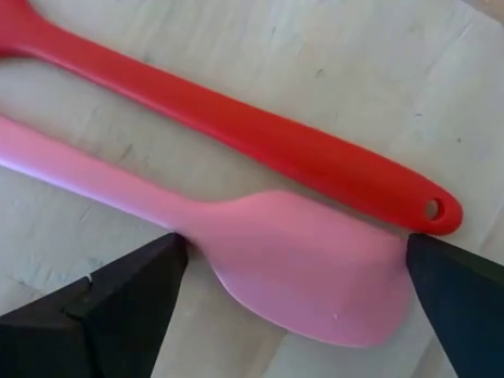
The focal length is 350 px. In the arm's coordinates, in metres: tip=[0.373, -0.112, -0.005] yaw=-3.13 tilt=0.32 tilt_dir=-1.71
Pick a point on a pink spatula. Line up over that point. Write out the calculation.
Pink spatula: pixel (306, 263)
Going straight down, the gripper lands at: (296, 247)
Gap right in the image: about -0.001 m
Gap up in the image: about 0.000 m
Image right, in the arm's axes = (cos(yaw), sin(yaw)) = (cos(-3.13), sin(-3.13)) = (-1.000, -0.012)
Image up, in the arm's axes = (-sin(yaw), cos(yaw)) = (0.012, -1.000)
Move = gap right * image right + gap up * image up = -0.001 * (-1.000, -0.012) + 0.000 * (0.012, -1.000) = (0.001, 0.000) m
Goal = tip + move = (0.373, -0.112) + (0.001, 0.000) = (0.374, -0.112) m
Length of the move = sqrt(0.001^2 + 0.000^2) = 0.001 m
Already lined up (within 0.02 m)? 0.001 < 0.02, so yes
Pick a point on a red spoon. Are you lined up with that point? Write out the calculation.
Red spoon: pixel (238, 129)
Going straight down, the gripper lands at: (296, 247)
Gap right in the image: about -0.018 m
Gap up in the image: about 0.034 m
Image right, in the arm's axes = (cos(yaw), sin(yaw)) = (cos(-3.13), sin(-3.13)) = (-1.000, -0.012)
Image up, in the arm's axes = (-sin(yaw), cos(yaw)) = (0.012, -1.000)
Move = gap right * image right + gap up * image up = -0.018 * (-1.000, -0.012) + 0.034 * (0.012, -1.000) = (0.018, -0.034) m
Goal = tip + move = (0.373, -0.112) + (0.018, -0.034) = (0.391, -0.146) m
Length of the move = sqrt(0.018^2 + (-0.034)^2) = 0.038 m
Lined up (within 0.02 m)? 0.038 >= 0.02, so no
